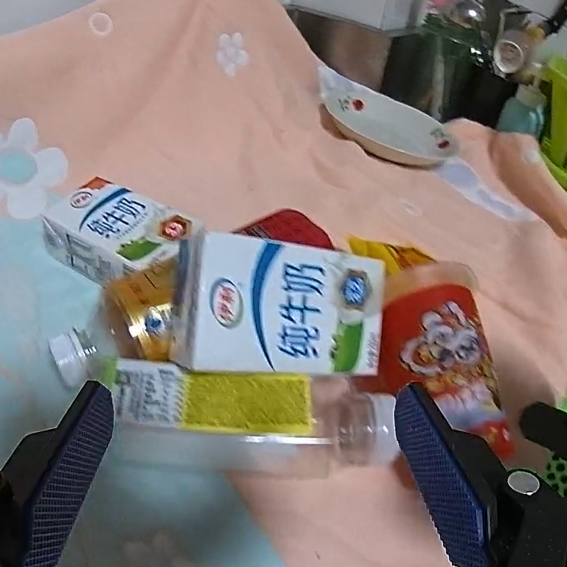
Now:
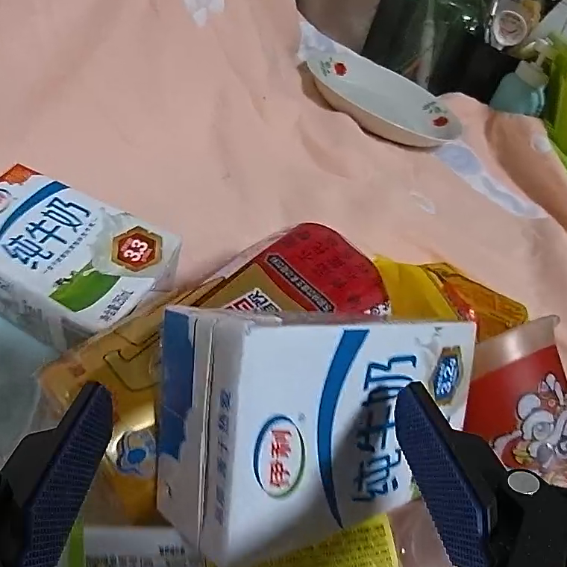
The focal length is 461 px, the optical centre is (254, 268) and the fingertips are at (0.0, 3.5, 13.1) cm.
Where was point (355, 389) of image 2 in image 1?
[277, 279]
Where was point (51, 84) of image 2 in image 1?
[119, 122]
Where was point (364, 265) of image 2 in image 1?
[320, 233]
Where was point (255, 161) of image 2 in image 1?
[272, 178]
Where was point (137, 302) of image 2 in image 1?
[170, 256]
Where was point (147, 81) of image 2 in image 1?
[190, 119]
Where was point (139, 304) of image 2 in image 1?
[171, 256]
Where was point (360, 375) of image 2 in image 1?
[280, 270]
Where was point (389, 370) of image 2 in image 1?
[301, 272]
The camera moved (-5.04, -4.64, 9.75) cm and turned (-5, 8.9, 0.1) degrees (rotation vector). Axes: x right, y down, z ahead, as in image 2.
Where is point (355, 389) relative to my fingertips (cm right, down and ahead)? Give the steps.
Match in image 1: (277, 279)
Lens distortion: small
Without the rotation = (277, 279) rotated by (5, -8.9, -0.1) degrees = (205, 239)
Disparity in x = 205 − 355 = -150 px
Pixels from centre = 205 − 254 = -49 px
Depth = (focal length × move right − pixels from centre × move ahead) / disparity = (461 × (-5.04) − (-49) × 9.75) / (-150) = (-2323.44 − (-477.75)) / (-150) = -1845.69 / (-150) = 12.3 cm
Right of the camera ≈ 2.8 cm
Down from the camera ≈ 3.4 cm
From the fingertips = (right, down, depth) − fingertips = (2.8, 3.4, 12.3) − (0.0, 3.5, 13.1) = (2.8, -0.1, -0.8) cm
Would the fingertips close on that exact spot? maybe
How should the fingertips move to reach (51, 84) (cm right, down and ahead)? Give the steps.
Match in image 1: (119, 122)
Lens distortion: too large to triangulate
Estimated depth ≈ 28.0 cm
Right of the camera ≈ -14.1 cm
Down from the camera ≈ -12.8 cm
From the fingertips = (right, down, depth) − fingertips = (-14.1, -12.8, 28.0) − (0.0, 3.5, 13.1) = (-14.1, -16.3, 14.9) cm
Would the fingertips close on that exact spot? no
